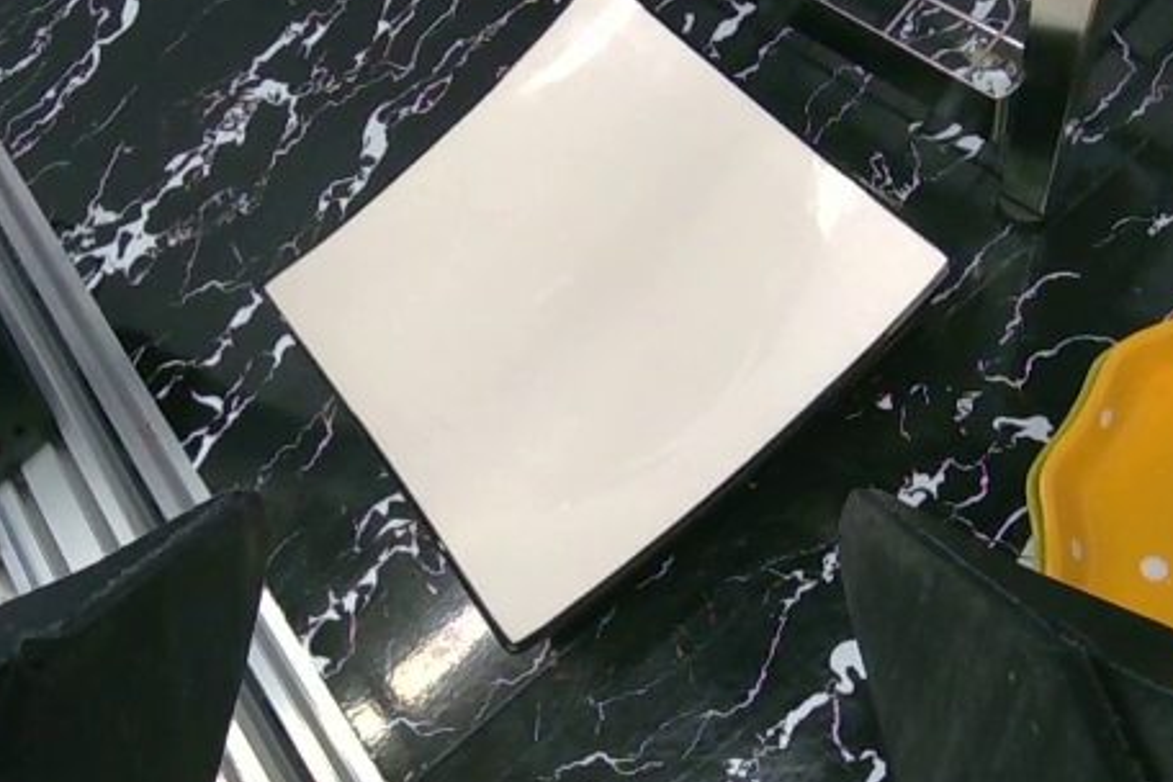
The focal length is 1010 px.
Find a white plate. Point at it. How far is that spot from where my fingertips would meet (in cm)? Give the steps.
Where the fingertips would meet: at (551, 513), depth ≈ 14.9 cm
White plate: at (618, 279), depth ≈ 39.3 cm
Ahead = object depth − fingertip depth = 39.3 − 14.9 = 24.4 cm
Right of the fingertips ≈ 2.3 cm
Down from the fingertips ≈ -5.9 cm
Distance = √(ahead² + right² + down²) = √(24.4² + 2.3² + (-5.9)²) = 25.2 cm
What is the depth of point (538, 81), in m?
0.44
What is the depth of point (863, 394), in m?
0.40
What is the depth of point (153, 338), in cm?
53.3
